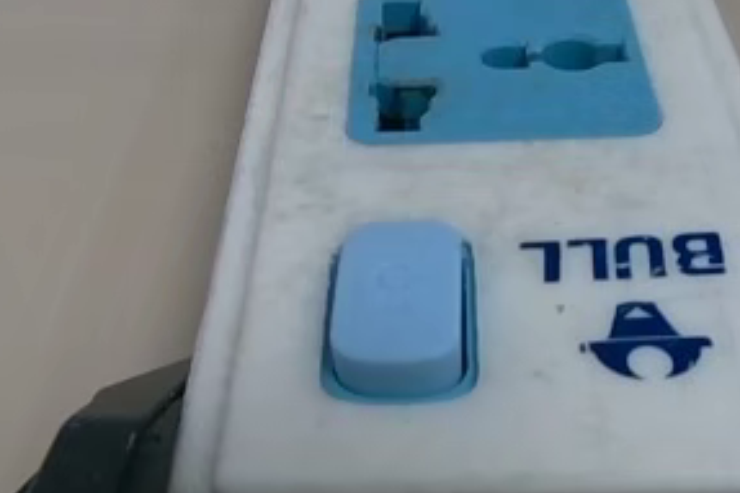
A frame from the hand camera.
**Question:** Let's figure out how wide the switch is. Round it.
**Answer:** 1 cm

